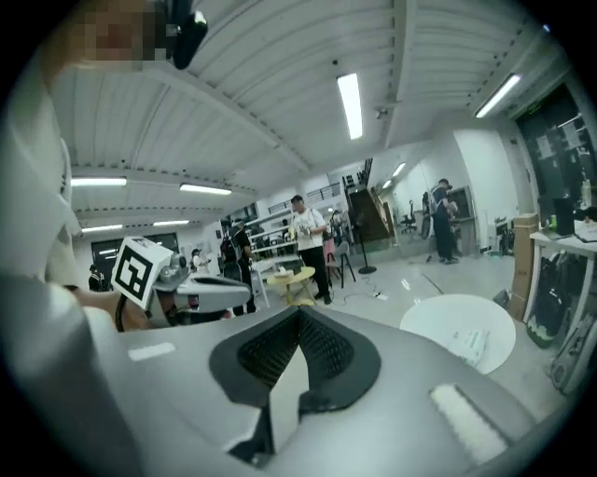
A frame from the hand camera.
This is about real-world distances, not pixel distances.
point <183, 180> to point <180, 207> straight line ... 1.97 metres
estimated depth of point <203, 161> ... 2.11 metres
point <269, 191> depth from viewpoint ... 4.17 metres
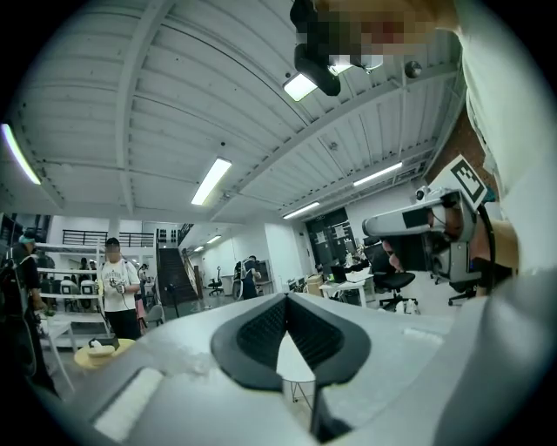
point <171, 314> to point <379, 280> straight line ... 4.38 metres
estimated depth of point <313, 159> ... 2.21 metres
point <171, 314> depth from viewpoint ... 2.30 metres
